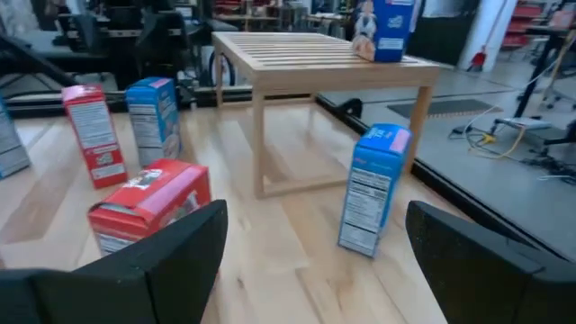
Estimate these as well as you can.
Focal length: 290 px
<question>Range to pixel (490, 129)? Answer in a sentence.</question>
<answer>From the viewpoint of this photo, pixel (490, 129) is 3529 millimeters away.</answer>
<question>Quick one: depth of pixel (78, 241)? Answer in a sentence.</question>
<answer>The scene depth at pixel (78, 241) is 293 millimeters.</answer>
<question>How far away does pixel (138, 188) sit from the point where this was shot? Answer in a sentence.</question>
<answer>From the lens, pixel (138, 188) is about 183 millimeters away.</answer>
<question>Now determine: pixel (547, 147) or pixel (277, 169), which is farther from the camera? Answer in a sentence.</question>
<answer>Between pixel (547, 147) and pixel (277, 169), the greater distance from the camera belongs to pixel (547, 147).</answer>
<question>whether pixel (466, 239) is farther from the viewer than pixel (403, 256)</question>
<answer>No</answer>
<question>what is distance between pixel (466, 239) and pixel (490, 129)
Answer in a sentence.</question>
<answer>The straight-line distance between pixel (466, 239) and pixel (490, 129) is 4224 millimeters.</answer>
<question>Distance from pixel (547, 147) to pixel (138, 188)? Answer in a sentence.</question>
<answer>The segment joining pixel (138, 188) and pixel (547, 147) has a length of 4054 millimeters.</answer>
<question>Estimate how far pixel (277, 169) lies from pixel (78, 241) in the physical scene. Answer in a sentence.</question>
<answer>In the real scene, pixel (78, 241) and pixel (277, 169) are separated by 261 millimeters, point to point.</answer>
